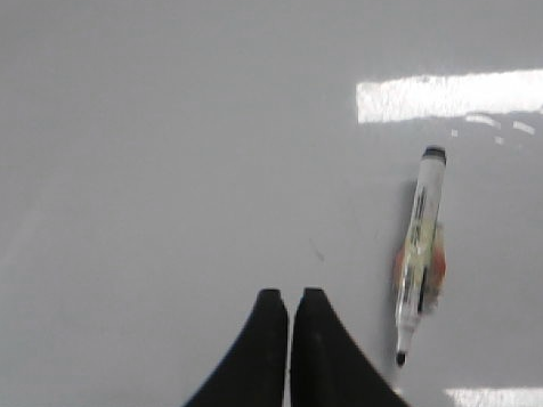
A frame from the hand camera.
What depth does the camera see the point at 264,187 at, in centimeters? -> 38.5cm
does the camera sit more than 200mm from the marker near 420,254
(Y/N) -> Y
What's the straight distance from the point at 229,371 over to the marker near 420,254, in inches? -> 10.6in
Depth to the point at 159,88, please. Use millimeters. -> 419mm
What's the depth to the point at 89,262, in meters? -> 0.376m
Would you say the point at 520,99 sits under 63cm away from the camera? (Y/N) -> Y
